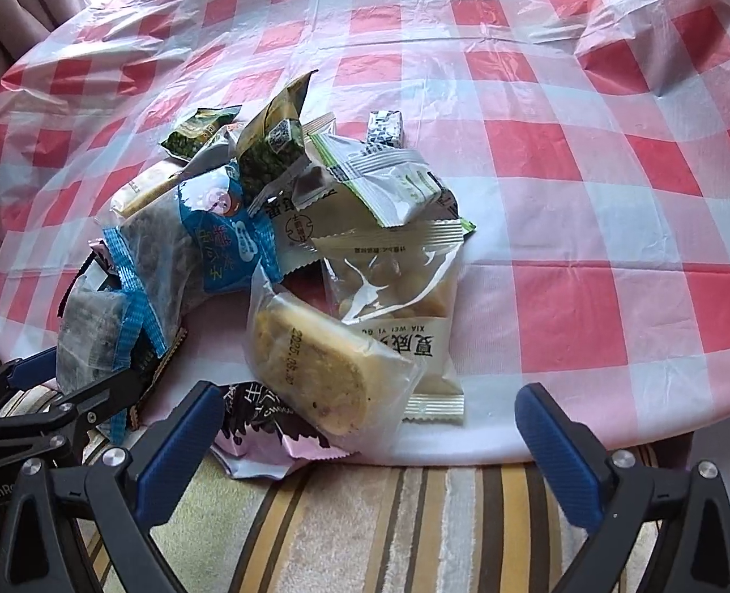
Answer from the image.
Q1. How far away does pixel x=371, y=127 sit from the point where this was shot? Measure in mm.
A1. 194 mm.

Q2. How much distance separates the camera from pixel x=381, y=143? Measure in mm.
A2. 187 mm.

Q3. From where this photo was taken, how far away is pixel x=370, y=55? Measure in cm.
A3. 26.2 cm.

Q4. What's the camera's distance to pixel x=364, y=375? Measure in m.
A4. 0.111 m.

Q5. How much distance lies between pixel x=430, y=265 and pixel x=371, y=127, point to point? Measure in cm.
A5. 10.7 cm.

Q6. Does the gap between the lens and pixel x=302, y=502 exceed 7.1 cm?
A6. Yep.

